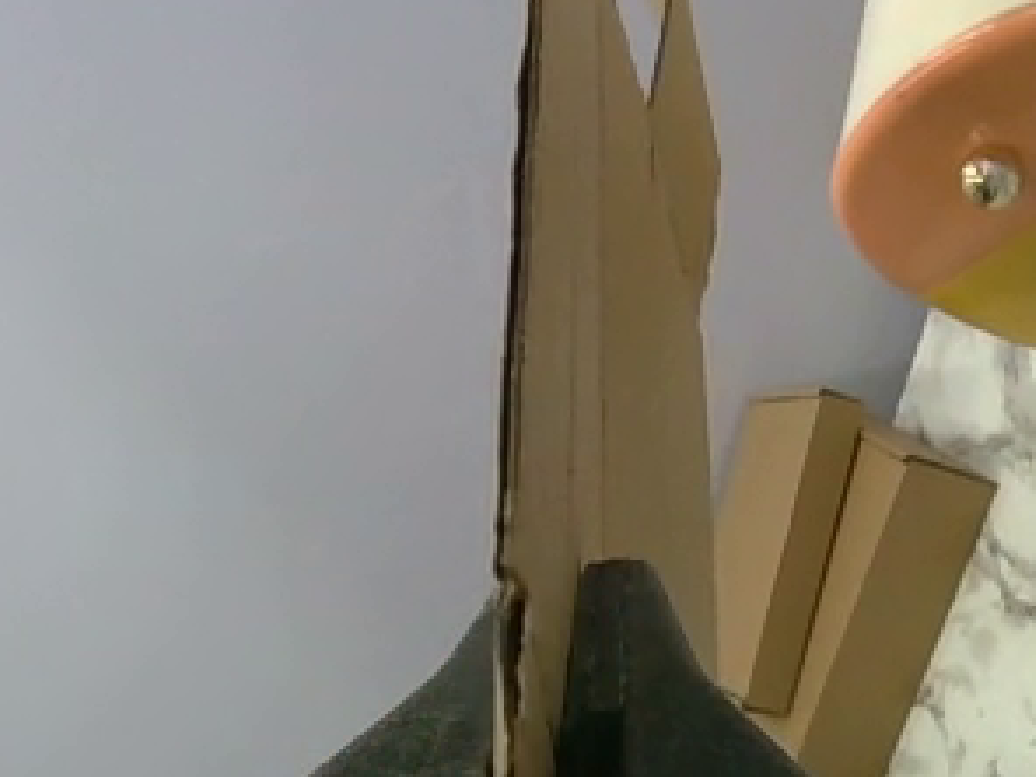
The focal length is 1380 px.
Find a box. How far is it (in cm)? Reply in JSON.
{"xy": [911, 512], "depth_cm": 81.0}
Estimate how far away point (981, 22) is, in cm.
44.0
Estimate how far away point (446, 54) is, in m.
0.913
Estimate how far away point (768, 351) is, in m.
0.994
